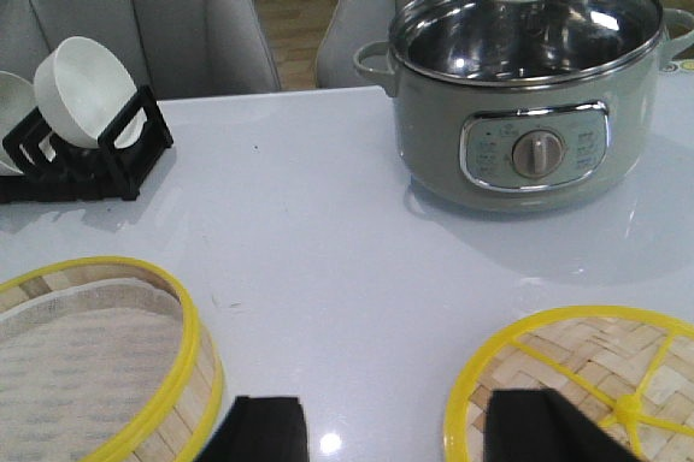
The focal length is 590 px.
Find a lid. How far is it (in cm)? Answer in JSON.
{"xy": [477, 42], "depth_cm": 58.8}
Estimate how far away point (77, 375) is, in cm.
45.1
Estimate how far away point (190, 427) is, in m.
0.411
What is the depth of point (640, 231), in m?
0.533
